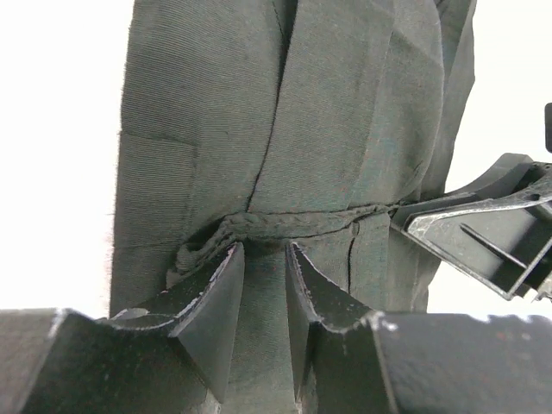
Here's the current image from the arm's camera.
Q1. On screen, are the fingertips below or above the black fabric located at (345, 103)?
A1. below

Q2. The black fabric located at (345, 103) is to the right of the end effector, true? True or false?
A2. true

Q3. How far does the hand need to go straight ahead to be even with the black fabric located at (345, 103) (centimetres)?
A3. 5.7

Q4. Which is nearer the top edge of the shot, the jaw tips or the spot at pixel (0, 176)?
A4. the spot at pixel (0, 176)

